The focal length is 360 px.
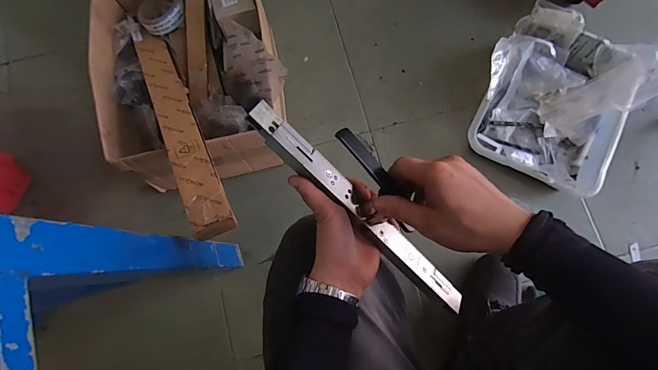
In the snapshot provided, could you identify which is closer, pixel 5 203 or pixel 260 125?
pixel 260 125

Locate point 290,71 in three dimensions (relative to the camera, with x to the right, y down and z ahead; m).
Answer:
(-0.093, -0.274, 0.876)

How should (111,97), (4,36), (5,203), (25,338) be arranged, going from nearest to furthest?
1. (25,338)
2. (111,97)
3. (5,203)
4. (4,36)

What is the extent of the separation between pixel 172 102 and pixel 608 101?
2.954 feet

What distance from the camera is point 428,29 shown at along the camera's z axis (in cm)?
89.6

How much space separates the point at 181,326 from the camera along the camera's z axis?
0.912 meters

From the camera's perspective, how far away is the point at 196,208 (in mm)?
531

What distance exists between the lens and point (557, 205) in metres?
0.811

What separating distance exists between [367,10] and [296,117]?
1.109ft

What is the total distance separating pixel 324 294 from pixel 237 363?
490 millimetres

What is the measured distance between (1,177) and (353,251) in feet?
2.677

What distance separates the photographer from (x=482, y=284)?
69.9 cm

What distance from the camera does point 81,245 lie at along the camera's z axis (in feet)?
1.135

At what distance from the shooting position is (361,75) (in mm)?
879

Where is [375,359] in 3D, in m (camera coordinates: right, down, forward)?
(0.053, 0.198, 0.413)

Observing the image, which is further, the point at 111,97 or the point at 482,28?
the point at 482,28

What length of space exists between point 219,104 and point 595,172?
2.531 feet

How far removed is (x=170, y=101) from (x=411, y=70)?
0.544 m

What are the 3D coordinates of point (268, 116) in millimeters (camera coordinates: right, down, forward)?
(-65, -74, 394)

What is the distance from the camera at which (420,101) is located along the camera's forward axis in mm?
856

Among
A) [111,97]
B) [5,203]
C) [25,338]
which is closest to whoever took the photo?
[25,338]

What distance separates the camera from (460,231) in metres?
0.327

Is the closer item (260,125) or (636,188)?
(260,125)
